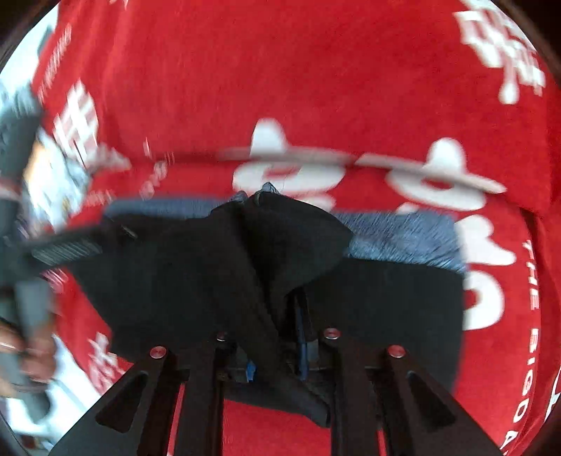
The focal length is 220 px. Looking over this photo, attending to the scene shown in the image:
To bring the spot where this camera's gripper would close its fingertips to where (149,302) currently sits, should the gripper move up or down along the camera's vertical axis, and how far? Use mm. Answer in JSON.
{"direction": "down", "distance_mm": 38}

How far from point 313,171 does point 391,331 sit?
18.7 cm

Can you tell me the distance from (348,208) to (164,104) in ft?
0.901

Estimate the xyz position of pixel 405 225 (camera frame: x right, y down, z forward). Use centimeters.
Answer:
(13.6, -1.6, 19.7)

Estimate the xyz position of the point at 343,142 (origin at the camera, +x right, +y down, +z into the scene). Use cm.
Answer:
(6.8, -9.8, 19.4)

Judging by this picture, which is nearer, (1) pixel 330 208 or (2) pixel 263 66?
(2) pixel 263 66

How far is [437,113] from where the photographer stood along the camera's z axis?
0.441 ft

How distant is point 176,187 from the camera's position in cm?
33.1

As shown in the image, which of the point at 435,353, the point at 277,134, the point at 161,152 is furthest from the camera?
the point at 161,152

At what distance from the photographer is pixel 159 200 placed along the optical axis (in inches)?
12.96

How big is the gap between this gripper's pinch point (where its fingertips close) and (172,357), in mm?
74

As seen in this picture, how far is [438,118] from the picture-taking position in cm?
13.6

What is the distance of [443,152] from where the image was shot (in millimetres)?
156

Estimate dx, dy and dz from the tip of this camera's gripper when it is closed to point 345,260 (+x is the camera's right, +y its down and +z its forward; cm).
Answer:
(6.2, -1.8, 6.1)

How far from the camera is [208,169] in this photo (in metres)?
0.323

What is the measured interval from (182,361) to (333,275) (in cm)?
15.0

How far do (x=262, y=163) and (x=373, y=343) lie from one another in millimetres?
233

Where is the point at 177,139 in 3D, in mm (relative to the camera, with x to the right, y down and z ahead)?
(-144, -149, 269)

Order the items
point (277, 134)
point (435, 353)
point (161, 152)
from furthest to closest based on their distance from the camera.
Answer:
point (161, 152) > point (277, 134) > point (435, 353)

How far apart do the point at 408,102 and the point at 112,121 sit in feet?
1.555

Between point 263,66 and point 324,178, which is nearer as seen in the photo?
point 263,66

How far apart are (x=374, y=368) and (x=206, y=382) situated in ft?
0.190

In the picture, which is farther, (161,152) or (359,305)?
(161,152)

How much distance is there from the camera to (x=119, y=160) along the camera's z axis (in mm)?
407

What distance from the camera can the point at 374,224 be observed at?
0.678ft

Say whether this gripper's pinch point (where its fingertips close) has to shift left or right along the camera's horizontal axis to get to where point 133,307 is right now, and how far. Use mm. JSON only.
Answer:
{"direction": "left", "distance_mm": 181}

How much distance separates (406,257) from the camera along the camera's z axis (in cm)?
17.6
